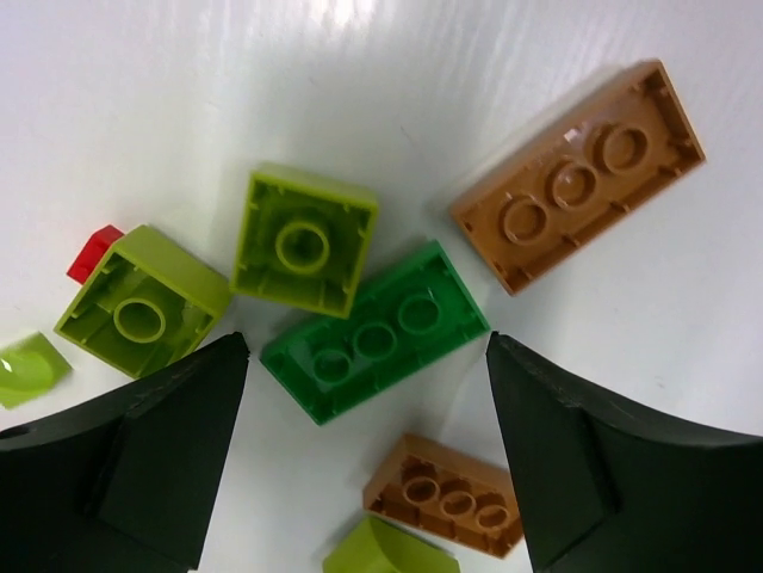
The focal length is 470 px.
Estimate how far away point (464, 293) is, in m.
0.138
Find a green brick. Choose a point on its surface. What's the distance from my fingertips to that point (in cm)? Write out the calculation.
Where the fingertips would meet: pixel (364, 345), depth ≈ 14.9 cm
Green brick: pixel (308, 223), depth ≈ 11.5 cm
Forward = object depth − fingertip depth = 11.5 − 14.9 = -3.4 cm
Right of the fingertips ≈ -1.2 cm
Down from the fingertips ≈ -3.4 cm
Distance = √(forward² + right² + down²) = √((-3.4)² + (-1.2)² + (-3.4)²) = 5.0 cm
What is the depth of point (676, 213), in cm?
14.4
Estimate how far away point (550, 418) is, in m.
0.095
